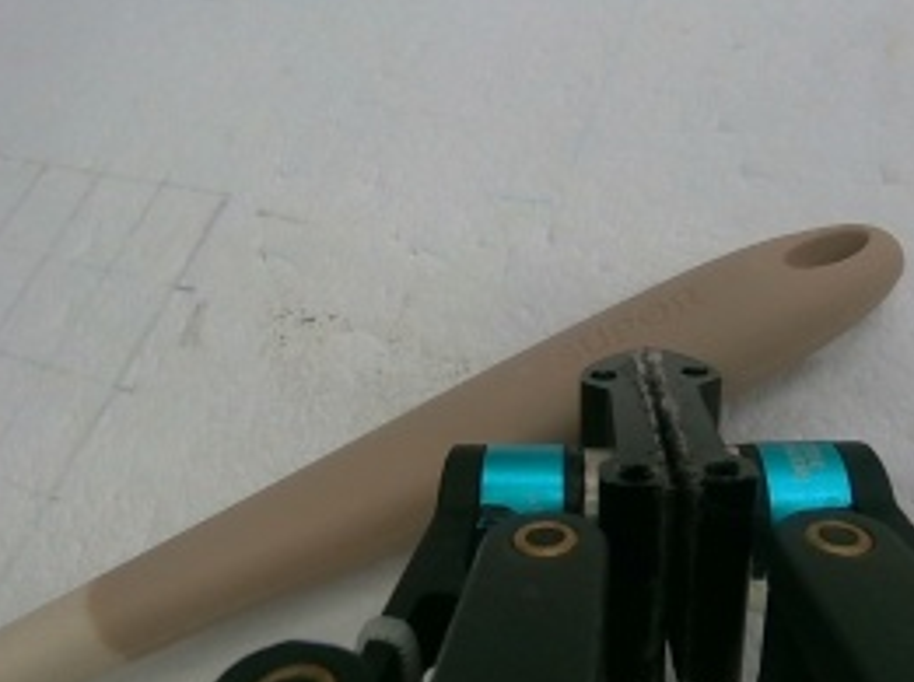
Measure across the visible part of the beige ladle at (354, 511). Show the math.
Physical span: about 1.5 cm
Opposite edges: (329, 457), (376, 559)
Apparent span = sqrt((376 - 329)^2 + (559 - 457)^2) = 112 px
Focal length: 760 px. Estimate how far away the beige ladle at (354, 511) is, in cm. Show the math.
Distance from the camera = focal length * physical span / apparent span = 760 * 1.5 / 112 = 10.2 cm
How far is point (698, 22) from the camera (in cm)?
15.9
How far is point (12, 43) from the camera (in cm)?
21.3
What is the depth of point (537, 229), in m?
0.145
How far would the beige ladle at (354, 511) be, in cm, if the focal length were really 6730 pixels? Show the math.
Distance from the camera = focal length * physical span / apparent span = 6730 * 1.5 / 112 = 90.1 cm
